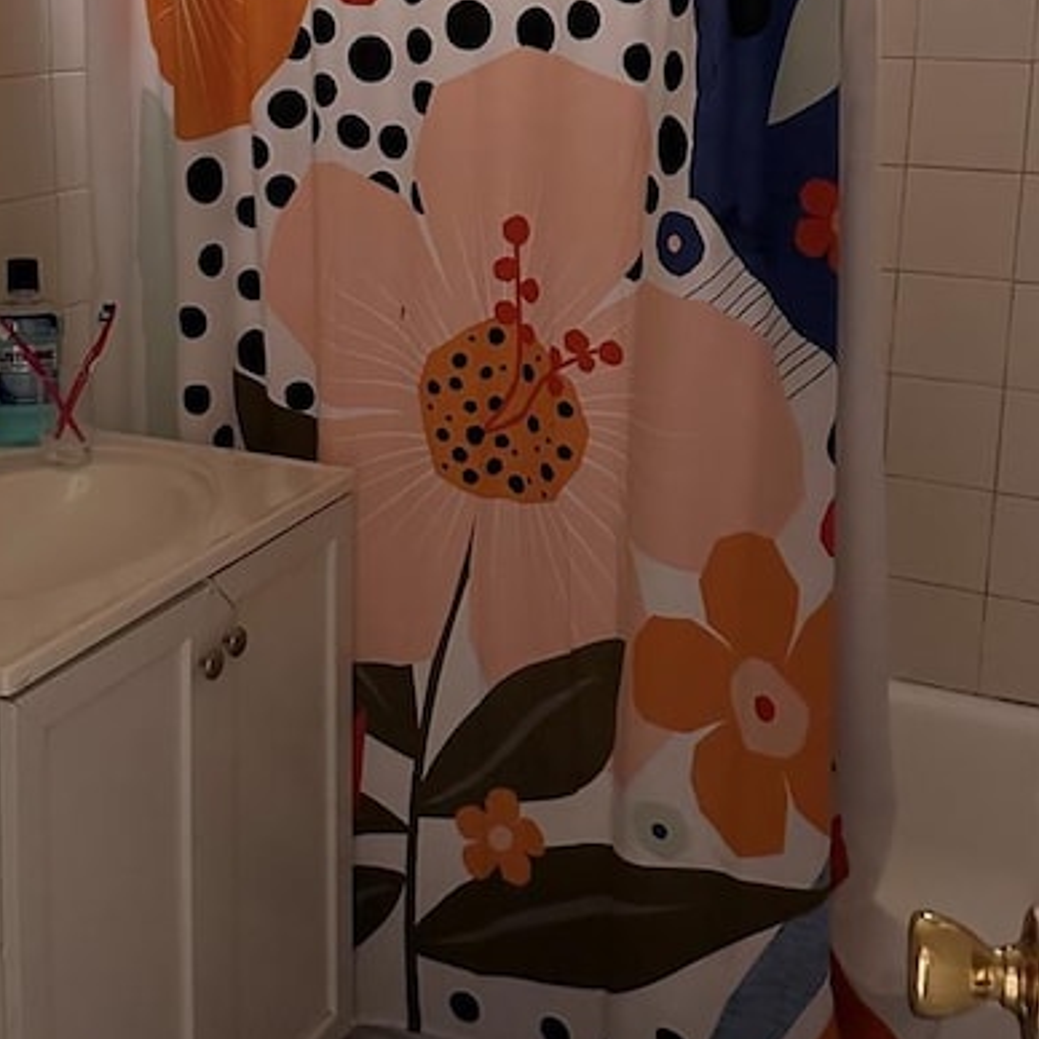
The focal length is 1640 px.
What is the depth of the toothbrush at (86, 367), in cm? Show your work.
Opposite edges: (107, 302), (69, 444)
Physical span parallel to the image plane ≈ 19.2 cm
Span in pixels = √((107 − 69)² + (444 − 302)²) = 147 px
Depth = focal length × physical span ÷ span in pixels = 1640 × 19.2 ÷ 147 = 214.2 cm
